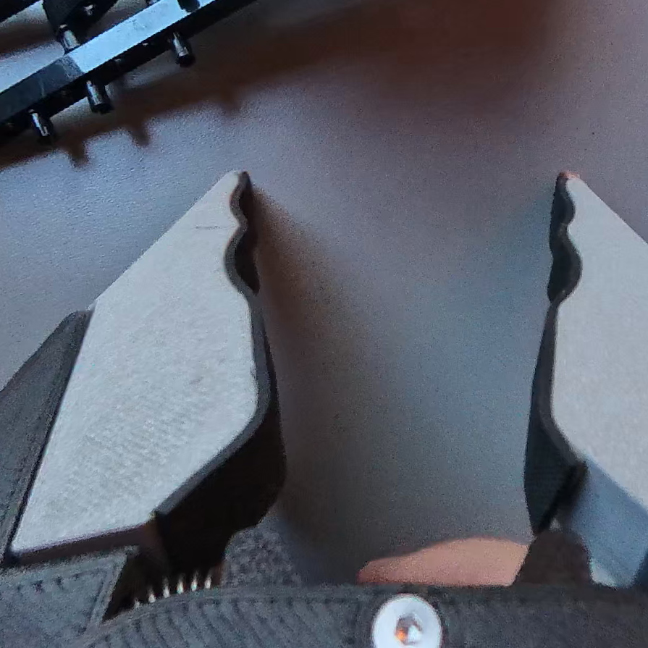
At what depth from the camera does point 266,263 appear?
149 mm

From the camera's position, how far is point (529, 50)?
0.144 metres

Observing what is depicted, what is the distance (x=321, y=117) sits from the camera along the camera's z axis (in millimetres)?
150

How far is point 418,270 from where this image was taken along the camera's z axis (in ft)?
0.473

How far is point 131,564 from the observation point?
0.221 feet

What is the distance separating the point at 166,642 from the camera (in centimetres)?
5.6
